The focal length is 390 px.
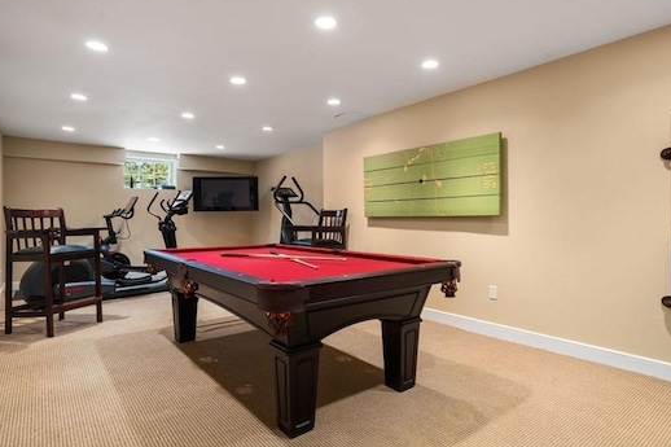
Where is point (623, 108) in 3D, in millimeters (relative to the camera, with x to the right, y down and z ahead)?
(2082, -832, 2732)

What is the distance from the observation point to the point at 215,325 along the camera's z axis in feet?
13.1

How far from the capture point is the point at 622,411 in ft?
7.08

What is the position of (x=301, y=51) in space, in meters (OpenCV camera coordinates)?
(-0.26, -1.34, 3.04)

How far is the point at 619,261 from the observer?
276 centimetres

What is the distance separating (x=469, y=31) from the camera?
8.78 feet

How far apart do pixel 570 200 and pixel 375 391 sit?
211 centimetres

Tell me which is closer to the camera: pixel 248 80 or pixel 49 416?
pixel 49 416

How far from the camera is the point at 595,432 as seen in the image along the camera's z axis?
1.95 m

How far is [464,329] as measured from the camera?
12.5 ft

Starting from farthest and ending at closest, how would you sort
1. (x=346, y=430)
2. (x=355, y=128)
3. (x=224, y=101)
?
1. (x=355, y=128)
2. (x=224, y=101)
3. (x=346, y=430)

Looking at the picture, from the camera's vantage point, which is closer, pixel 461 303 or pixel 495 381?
pixel 495 381

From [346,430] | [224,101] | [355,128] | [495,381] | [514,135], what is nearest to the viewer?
[346,430]

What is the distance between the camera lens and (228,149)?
7512 millimetres

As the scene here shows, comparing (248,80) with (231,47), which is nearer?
(231,47)

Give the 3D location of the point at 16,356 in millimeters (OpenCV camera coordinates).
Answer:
(-2461, 1029, 3172)

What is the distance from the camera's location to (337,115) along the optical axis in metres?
4.97

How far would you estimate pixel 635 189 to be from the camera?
105 inches

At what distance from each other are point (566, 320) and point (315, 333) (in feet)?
7.36

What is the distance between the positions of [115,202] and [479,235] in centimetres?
652

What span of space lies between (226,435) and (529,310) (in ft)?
8.52

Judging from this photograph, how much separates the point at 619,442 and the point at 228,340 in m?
2.86

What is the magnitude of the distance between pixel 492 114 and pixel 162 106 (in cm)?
365
